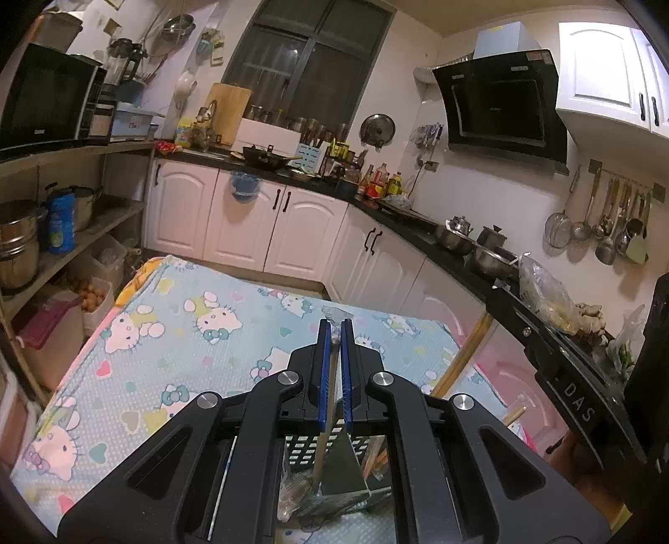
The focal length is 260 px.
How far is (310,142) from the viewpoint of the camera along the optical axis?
1.864 m

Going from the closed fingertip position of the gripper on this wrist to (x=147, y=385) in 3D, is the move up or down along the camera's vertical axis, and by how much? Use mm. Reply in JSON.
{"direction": "down", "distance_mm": 115}

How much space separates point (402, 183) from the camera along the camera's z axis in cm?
196.7

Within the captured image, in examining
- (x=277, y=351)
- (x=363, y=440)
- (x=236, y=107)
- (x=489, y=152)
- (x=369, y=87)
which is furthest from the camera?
(x=369, y=87)

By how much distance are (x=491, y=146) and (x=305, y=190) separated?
1121mm

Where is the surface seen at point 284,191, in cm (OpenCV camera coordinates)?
(-28.6, -43.8, 144.4)

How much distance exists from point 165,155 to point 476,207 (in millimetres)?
1804

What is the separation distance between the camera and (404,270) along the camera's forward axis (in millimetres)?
1002

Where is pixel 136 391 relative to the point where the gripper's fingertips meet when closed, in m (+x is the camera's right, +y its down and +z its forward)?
(-0.245, 0.119, 0.090)

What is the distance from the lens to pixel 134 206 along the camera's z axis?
1082 millimetres

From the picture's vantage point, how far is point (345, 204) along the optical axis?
1.588m

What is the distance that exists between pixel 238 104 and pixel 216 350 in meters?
1.858

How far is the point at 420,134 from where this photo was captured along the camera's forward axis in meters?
1.839

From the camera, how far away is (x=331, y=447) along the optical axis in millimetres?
206

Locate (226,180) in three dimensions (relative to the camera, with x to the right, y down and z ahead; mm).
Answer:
(-605, -486, 1313)

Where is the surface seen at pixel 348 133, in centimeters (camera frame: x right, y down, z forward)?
(11.4, -108.6, 190.6)

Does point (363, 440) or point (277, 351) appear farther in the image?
point (277, 351)

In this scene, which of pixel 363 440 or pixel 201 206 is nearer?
pixel 363 440

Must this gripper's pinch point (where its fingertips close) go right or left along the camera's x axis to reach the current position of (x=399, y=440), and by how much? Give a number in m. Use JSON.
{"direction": "right", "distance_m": 0.017}

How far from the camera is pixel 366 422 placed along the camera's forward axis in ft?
0.210

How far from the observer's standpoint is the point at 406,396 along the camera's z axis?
0.069 meters

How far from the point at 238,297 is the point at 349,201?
121.9 centimetres

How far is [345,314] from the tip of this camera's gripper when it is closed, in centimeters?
46.0

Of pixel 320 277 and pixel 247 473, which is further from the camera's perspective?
pixel 320 277

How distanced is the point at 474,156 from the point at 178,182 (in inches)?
70.35

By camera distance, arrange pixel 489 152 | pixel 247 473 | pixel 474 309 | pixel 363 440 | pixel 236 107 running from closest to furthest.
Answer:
pixel 247 473, pixel 363 440, pixel 474 309, pixel 489 152, pixel 236 107

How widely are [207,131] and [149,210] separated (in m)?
0.668
